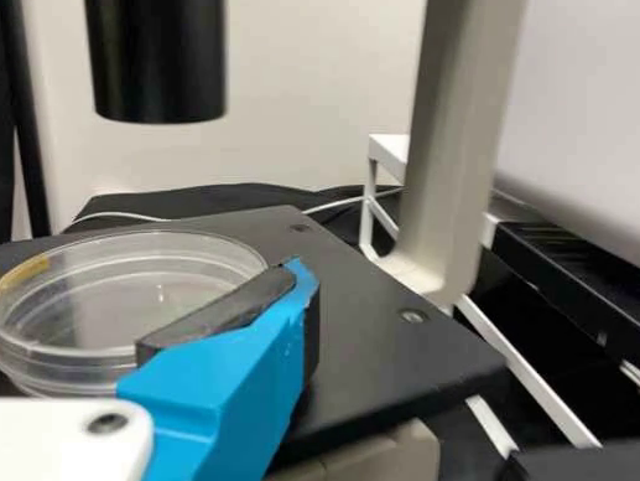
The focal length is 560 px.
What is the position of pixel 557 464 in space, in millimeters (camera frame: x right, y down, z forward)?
(80, 75, 196)

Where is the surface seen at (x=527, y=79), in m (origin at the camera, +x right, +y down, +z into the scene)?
(0.132, -0.102, 0.360)

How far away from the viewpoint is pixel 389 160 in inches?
20.60

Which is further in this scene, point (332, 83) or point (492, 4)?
point (332, 83)

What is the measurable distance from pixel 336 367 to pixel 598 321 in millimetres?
182

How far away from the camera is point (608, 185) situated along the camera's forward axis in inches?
12.21

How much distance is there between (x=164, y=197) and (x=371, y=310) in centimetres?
54.7

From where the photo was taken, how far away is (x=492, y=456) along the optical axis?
1.276 ft

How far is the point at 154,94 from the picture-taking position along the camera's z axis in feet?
0.569

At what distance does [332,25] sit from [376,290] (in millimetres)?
716

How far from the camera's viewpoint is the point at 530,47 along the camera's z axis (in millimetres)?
355

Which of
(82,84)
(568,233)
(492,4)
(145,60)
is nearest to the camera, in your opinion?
(145,60)

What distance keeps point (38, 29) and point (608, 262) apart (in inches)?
31.89

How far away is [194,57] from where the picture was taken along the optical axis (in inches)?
6.84

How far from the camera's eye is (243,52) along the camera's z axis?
85.8cm

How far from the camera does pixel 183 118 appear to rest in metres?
0.179

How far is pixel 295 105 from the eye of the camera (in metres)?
0.908

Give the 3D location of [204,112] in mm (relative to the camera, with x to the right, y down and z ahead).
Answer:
(-38, -43, 183)

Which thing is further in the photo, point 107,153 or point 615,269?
point 107,153

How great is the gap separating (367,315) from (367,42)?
75.1 centimetres

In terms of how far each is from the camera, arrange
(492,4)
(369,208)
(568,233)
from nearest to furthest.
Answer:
(492,4)
(568,233)
(369,208)

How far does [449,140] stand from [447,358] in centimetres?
9.6

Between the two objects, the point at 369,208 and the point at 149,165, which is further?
the point at 149,165
